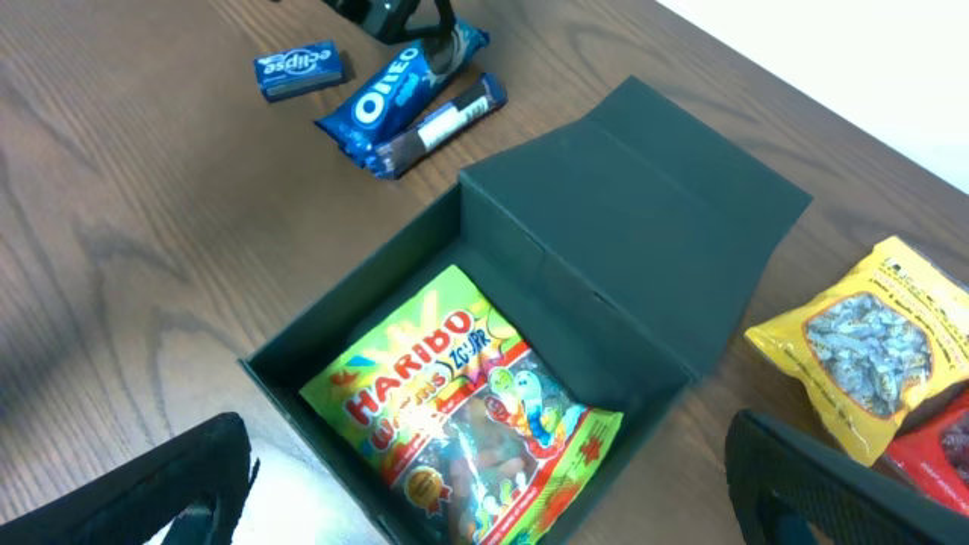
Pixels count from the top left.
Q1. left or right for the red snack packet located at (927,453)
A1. Right.

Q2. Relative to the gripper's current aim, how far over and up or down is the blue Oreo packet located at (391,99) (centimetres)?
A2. Left by 7.8 cm; up by 3.1 cm.

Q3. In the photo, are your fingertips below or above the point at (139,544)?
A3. Above.

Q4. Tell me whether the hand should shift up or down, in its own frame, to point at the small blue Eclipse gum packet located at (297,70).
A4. Up.

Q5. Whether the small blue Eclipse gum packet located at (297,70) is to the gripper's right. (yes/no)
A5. No.

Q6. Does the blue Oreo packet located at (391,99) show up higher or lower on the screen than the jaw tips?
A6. Higher.

